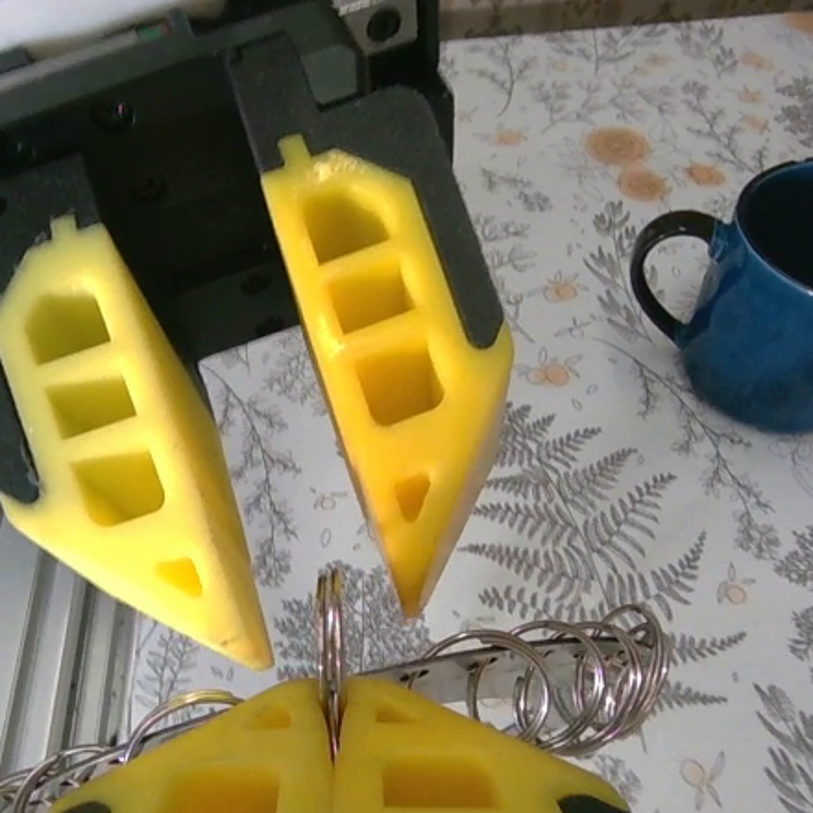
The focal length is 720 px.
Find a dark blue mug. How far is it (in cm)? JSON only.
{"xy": [795, 333], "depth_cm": 27.3}
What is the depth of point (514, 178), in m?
0.438
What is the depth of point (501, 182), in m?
0.437
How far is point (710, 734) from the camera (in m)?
0.255
